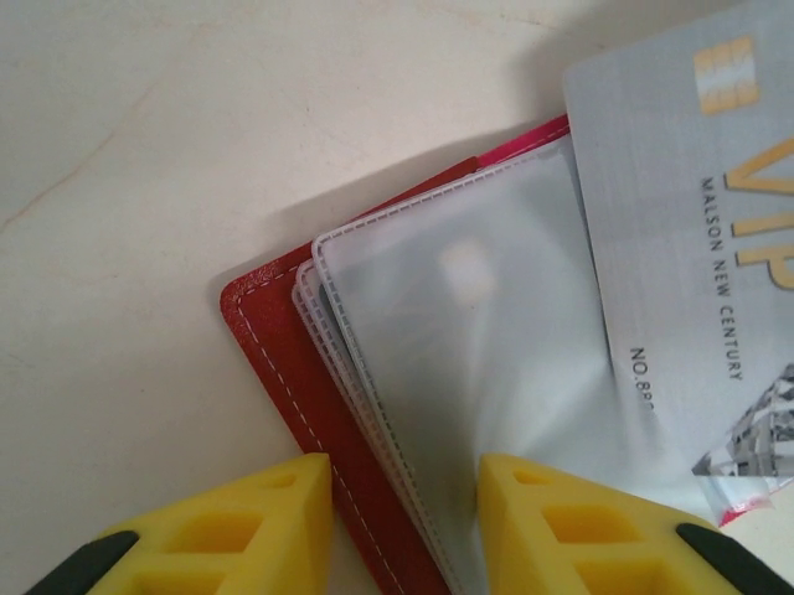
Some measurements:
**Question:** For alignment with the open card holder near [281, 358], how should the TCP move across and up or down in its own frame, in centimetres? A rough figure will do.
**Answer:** 2 centimeters to the left; 2 centimeters up

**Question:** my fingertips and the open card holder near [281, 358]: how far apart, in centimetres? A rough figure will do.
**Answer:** 3 centimeters

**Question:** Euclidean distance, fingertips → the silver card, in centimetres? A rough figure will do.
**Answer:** 7 centimeters

